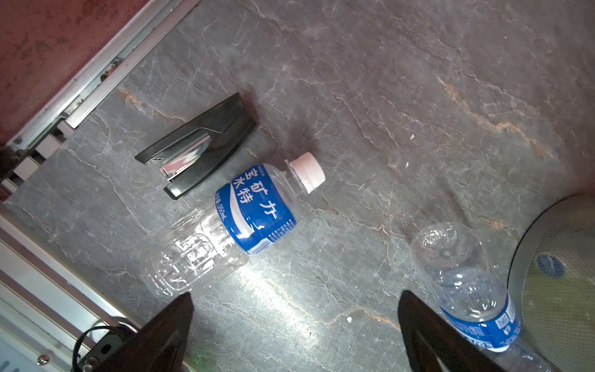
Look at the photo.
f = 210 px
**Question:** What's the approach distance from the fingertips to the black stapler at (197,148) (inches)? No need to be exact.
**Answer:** 4 in

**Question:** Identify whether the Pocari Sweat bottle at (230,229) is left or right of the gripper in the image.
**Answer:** left

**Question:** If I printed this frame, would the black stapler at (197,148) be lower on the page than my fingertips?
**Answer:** no

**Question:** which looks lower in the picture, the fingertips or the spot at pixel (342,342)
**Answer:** the spot at pixel (342,342)

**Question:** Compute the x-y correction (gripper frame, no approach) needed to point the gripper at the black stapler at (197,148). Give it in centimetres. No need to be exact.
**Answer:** left 9 cm; up 3 cm

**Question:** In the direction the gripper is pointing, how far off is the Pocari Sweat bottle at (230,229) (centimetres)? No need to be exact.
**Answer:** 6 cm

